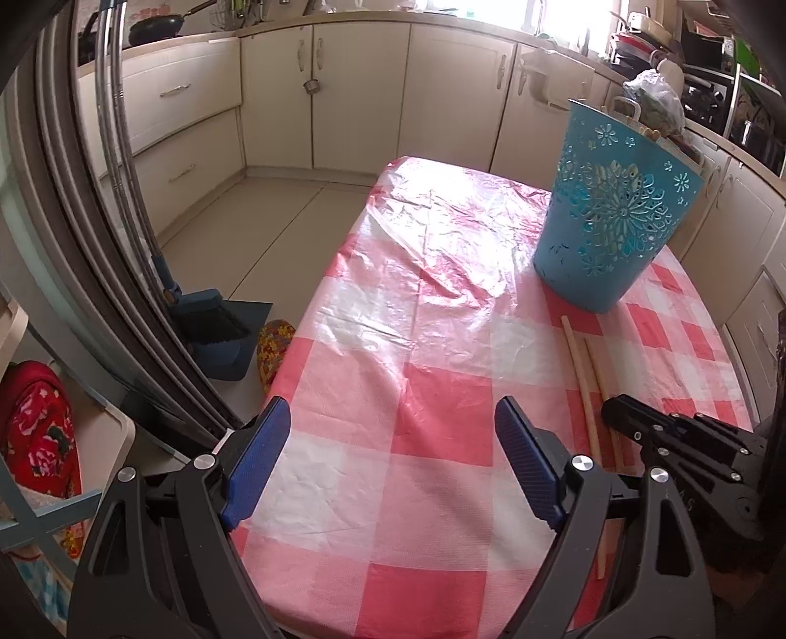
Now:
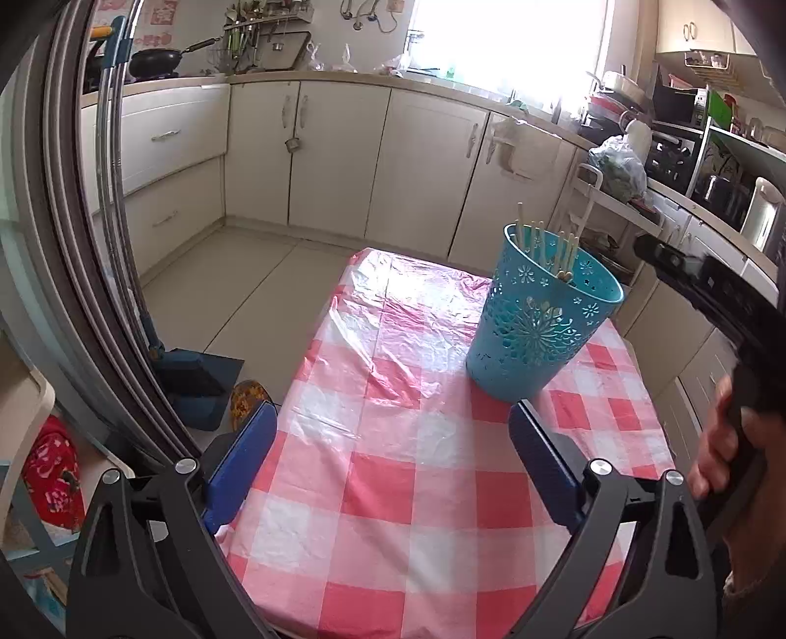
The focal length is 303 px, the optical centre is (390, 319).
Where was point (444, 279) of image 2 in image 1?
[494, 184]
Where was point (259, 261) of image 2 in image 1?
[285, 205]
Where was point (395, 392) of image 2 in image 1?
[456, 290]
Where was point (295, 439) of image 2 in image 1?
[325, 348]
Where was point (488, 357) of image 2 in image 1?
[564, 248]
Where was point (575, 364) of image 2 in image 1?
[645, 280]
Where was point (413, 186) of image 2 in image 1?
[443, 119]
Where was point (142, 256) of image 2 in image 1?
[159, 214]
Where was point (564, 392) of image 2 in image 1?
[640, 306]
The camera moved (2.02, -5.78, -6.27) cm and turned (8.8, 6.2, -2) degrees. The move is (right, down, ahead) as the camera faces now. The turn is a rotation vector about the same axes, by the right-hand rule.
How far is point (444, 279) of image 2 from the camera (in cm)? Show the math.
Same point in image 1: (494, 184)
Lens distortion: too large to triangulate
Depth by eye ≈ 47.2 cm
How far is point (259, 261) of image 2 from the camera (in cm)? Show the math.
Same point in image 1: (285, 205)
Lens distortion: too large to triangulate
Depth by eye ≈ 117.3 cm
